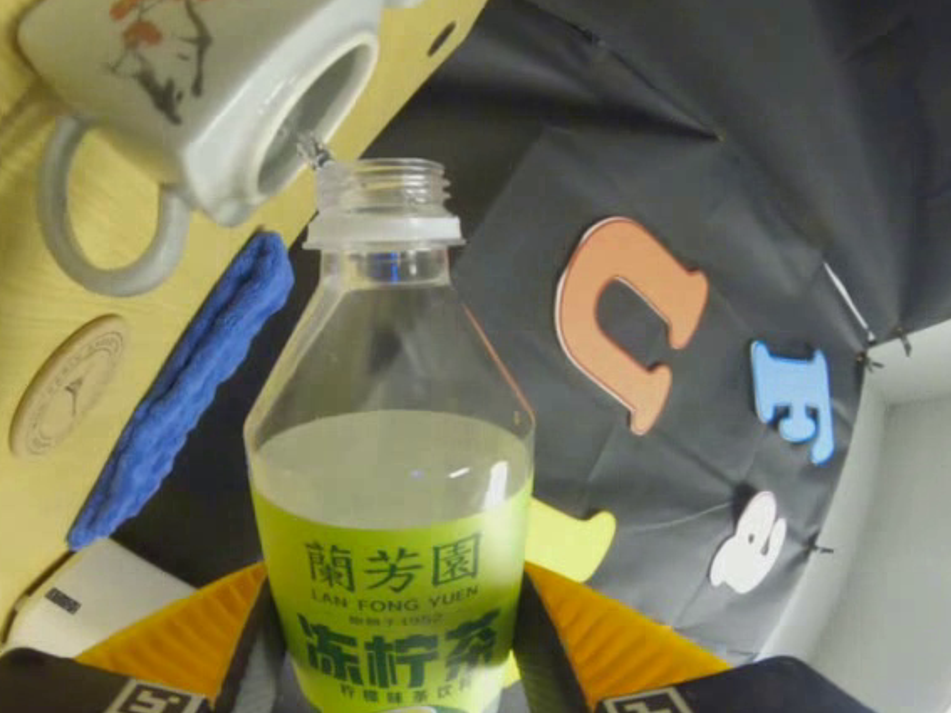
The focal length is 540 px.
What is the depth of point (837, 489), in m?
1.064
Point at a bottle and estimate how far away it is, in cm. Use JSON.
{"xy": [393, 411], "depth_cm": 9.9}
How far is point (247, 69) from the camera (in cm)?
7.5
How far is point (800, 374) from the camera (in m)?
1.034
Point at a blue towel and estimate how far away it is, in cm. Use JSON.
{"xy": [244, 302], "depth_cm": 45.6}
